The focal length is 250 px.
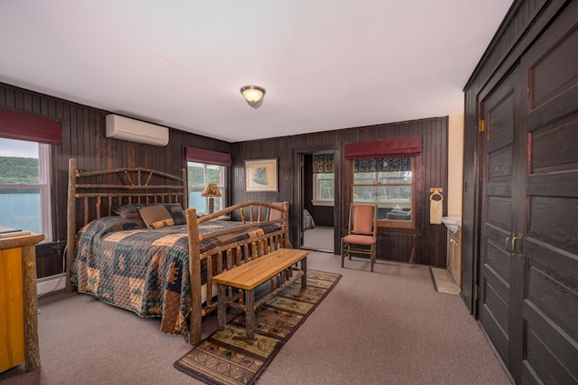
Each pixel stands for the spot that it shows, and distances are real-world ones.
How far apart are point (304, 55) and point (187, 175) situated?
3.58 m

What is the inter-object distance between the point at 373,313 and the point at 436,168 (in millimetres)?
2698

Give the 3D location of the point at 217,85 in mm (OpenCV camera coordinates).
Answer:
(-780, -1171, 2704)

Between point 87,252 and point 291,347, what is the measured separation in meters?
2.61

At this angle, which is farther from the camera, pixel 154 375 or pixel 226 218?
pixel 226 218

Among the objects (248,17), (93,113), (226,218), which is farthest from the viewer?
(226,218)

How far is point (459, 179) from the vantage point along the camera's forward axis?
3.86m

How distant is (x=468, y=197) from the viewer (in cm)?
254

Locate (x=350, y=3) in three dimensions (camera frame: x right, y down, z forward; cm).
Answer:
(37, -115, 151)

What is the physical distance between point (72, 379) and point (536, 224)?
9.92 ft

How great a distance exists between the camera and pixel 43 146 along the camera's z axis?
3.06 m

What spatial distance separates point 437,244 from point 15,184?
5.75 metres

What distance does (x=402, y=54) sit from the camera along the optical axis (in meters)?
2.11

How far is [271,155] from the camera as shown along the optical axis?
17.9ft

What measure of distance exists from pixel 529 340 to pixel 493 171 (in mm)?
1197

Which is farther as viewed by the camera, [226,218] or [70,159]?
[226,218]

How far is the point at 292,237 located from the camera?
5225mm

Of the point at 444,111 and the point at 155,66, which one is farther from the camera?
the point at 444,111

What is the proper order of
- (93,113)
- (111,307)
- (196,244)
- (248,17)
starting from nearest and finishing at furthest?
(248,17)
(196,244)
(111,307)
(93,113)

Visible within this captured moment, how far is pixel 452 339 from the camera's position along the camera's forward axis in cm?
206

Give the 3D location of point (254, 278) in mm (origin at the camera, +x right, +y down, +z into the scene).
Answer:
(-306, 746, 2166)

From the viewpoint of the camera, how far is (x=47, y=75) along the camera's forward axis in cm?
249

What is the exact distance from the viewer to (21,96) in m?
2.78
